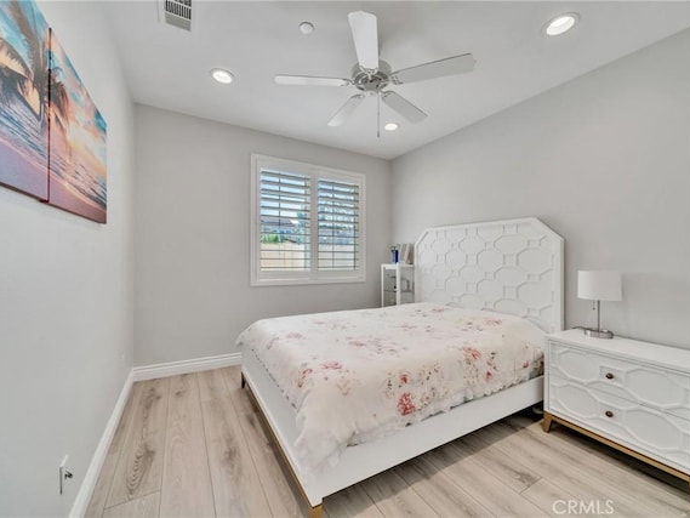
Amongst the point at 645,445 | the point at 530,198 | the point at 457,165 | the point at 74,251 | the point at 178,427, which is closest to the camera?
the point at 74,251

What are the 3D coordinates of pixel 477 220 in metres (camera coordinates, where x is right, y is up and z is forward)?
(1.47, 0.43, 3.27)

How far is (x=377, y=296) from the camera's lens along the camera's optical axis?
4.49 m

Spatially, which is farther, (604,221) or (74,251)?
(604,221)

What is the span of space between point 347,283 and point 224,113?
253 centimetres

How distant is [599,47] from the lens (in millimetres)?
2093

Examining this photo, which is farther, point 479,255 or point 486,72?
point 479,255

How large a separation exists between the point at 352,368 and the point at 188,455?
1.25 metres

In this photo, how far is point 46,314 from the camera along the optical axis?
112cm

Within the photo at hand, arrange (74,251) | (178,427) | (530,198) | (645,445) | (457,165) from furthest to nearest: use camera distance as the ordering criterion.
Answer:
1. (457,165)
2. (530,198)
3. (178,427)
4. (645,445)
5. (74,251)

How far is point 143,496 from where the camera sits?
61.4 inches

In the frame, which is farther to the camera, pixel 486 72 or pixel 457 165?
pixel 457 165

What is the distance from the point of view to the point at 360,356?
1772mm

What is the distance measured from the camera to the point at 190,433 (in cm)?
211

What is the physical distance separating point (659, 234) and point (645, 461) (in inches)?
56.4

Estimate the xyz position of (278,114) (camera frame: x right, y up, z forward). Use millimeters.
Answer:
(-703, 1525, 3131)

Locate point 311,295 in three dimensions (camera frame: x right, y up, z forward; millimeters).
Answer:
(-448, -480, 3921)

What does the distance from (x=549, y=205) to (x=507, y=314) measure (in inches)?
42.1

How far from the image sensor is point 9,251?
891 millimetres

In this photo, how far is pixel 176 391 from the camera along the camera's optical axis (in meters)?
2.75

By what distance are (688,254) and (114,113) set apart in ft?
13.3

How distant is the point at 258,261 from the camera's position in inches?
140

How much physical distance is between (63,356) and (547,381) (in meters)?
2.88
